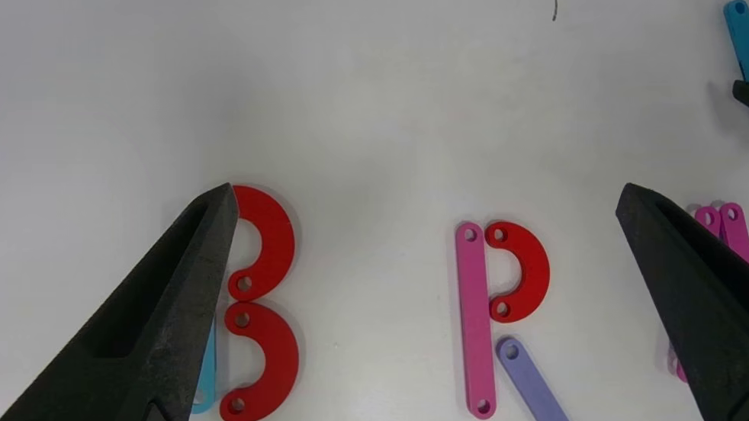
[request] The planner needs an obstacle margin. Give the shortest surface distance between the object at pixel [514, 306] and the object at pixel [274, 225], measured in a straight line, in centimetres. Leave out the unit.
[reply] 13.1
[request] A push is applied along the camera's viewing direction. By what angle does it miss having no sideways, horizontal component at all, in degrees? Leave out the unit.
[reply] 12
